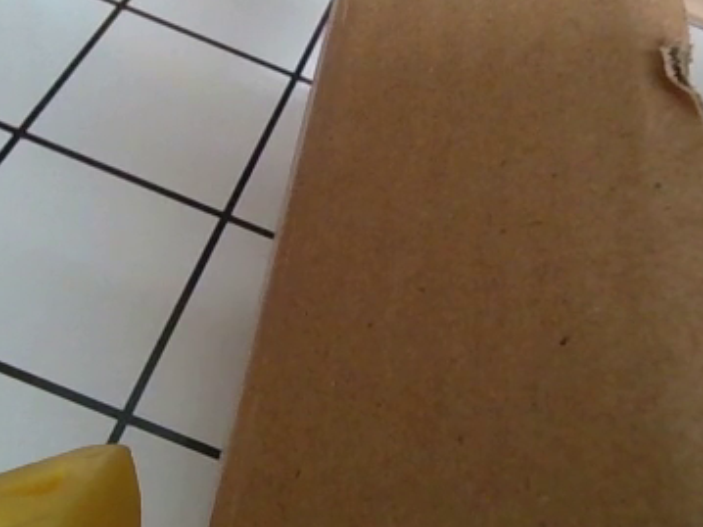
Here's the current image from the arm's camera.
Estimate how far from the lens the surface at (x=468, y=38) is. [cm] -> 8.3
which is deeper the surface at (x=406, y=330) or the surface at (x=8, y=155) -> surface at (x=8, y=155)
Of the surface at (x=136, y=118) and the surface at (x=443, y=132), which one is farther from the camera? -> surface at (x=136, y=118)
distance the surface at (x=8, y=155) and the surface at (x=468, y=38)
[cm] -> 29.8
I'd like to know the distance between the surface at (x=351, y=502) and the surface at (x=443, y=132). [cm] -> 3.6
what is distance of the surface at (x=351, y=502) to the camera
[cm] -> 6.2
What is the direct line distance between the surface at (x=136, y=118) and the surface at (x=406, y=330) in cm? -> 32.1
